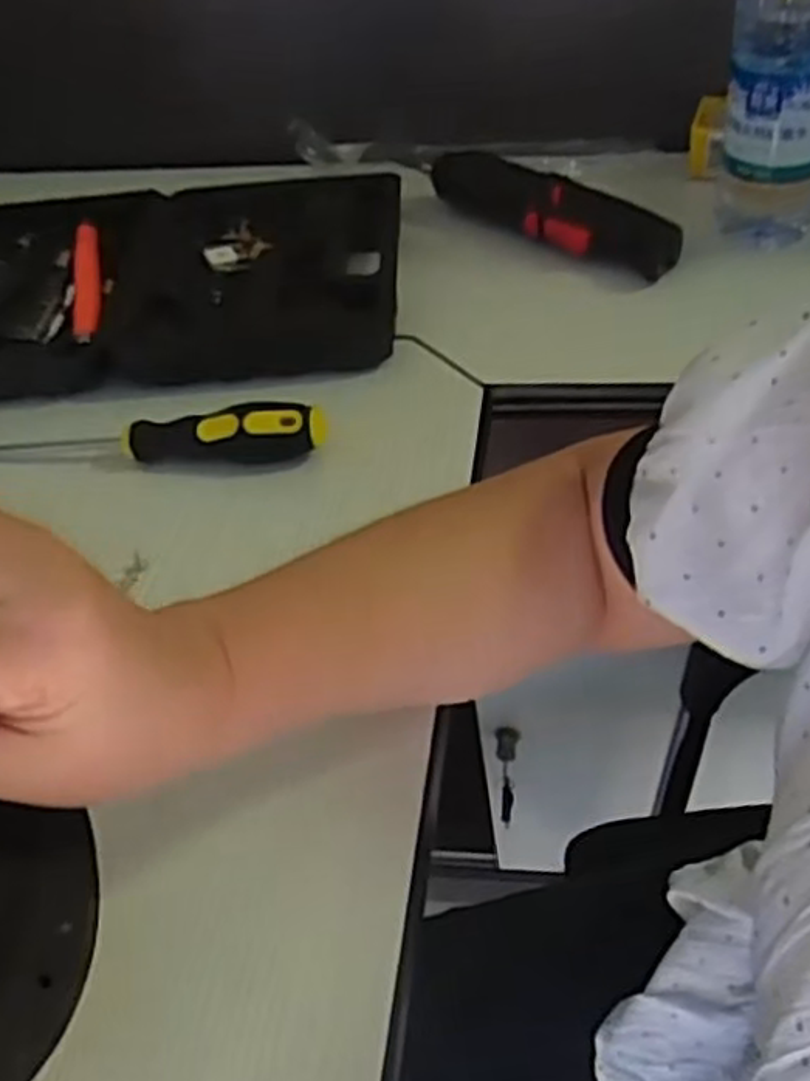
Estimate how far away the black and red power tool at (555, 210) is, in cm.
64.7
